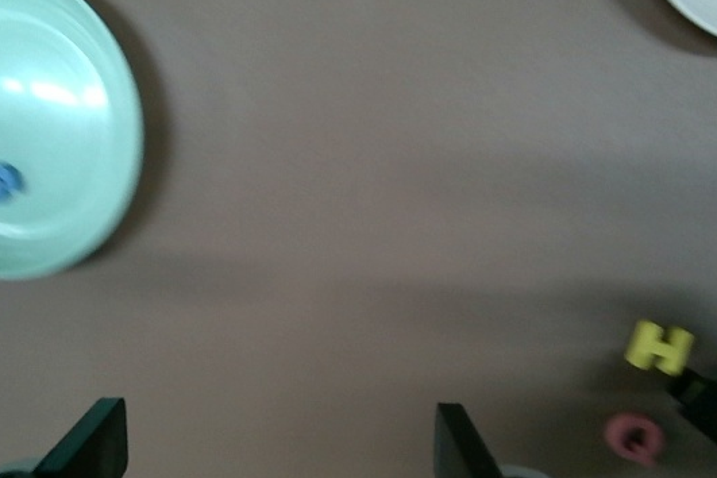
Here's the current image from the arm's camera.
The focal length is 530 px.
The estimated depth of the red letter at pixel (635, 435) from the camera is 36.2 cm.
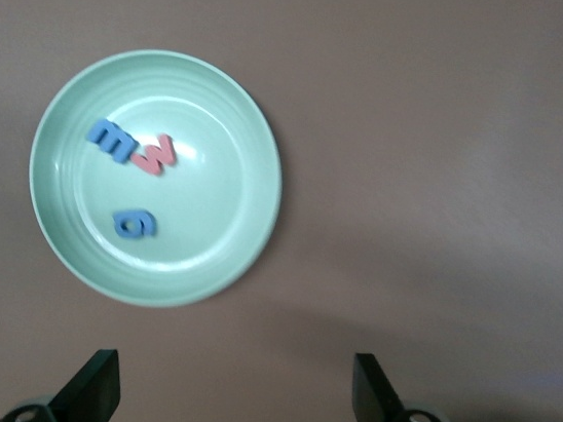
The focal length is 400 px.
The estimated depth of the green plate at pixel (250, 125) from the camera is 31.3 cm.
